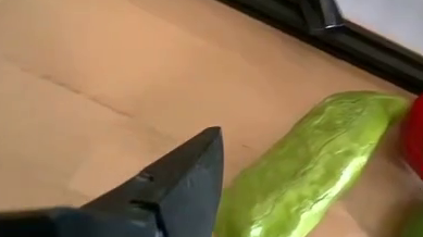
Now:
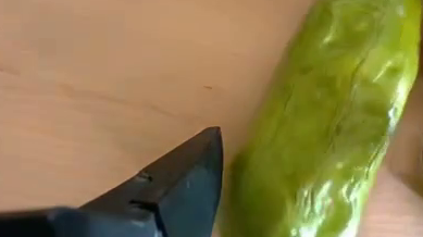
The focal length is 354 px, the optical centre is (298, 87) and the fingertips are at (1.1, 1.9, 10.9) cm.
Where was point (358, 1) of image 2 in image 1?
[341, 109]
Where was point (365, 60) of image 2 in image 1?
[333, 140]
